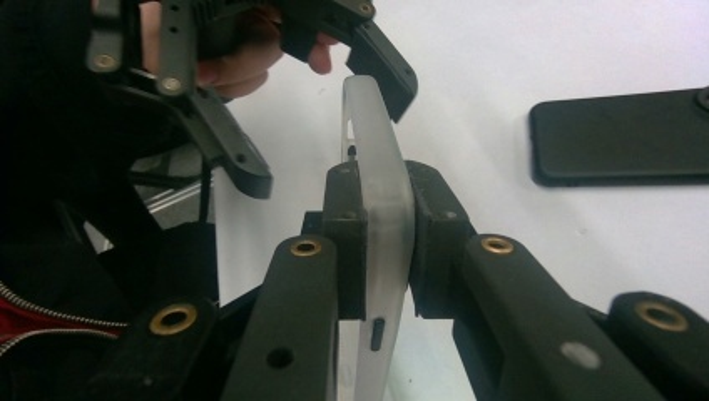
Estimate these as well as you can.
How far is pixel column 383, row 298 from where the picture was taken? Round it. 4 inches.
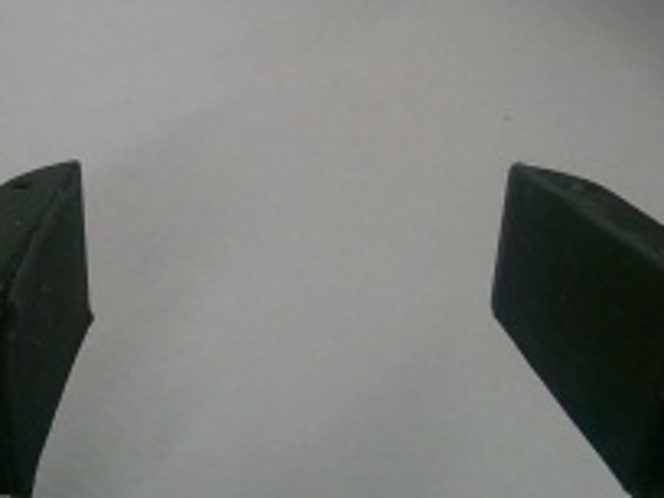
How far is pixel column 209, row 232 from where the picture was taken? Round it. 7 inches.
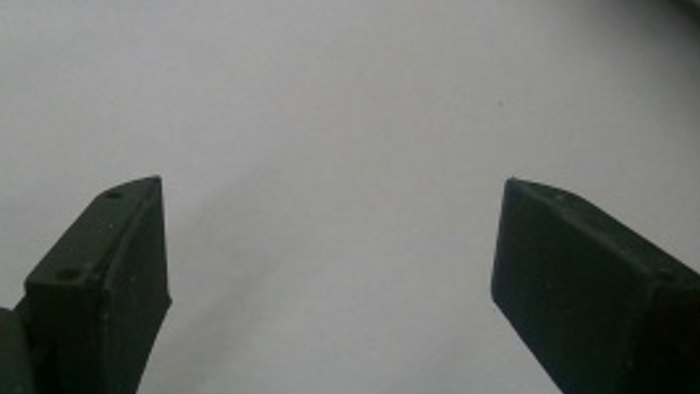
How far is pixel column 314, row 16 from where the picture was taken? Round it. 9 inches.
